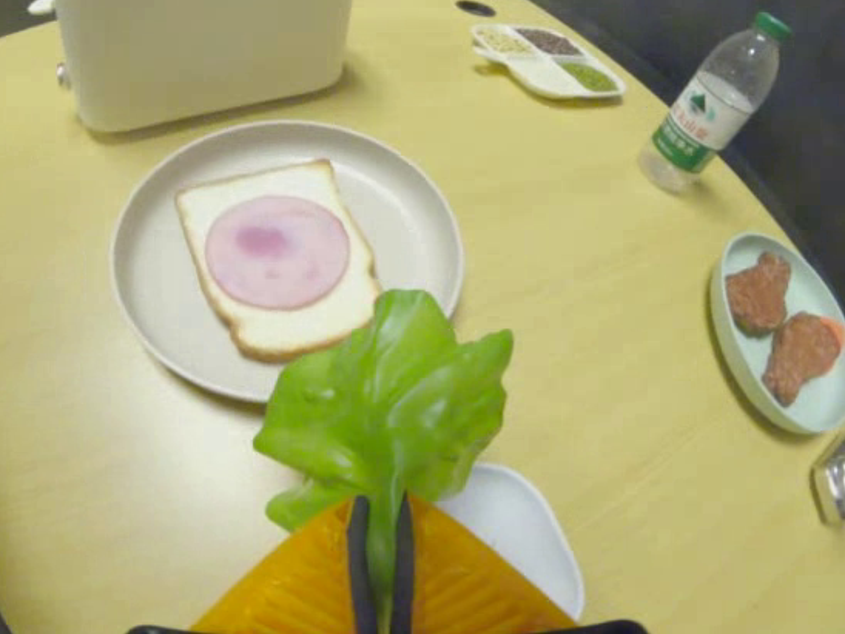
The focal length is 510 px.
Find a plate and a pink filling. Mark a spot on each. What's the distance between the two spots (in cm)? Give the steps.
Plate: pixel (393, 201), depth ~ 33.1 cm
Pink filling: pixel (276, 242), depth ~ 28.0 cm
Offset across the image ~ 7.8 cm
Depth offset = 33.1 - 28.0 = 5.1 cm
Distance = sqrt(offset across the image**2 + depth offset**2) = sqrt(7.8**2 + 5.1**2) = 9.3 cm
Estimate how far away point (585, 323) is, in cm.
33.0
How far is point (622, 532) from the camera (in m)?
0.257
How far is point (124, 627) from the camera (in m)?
0.181
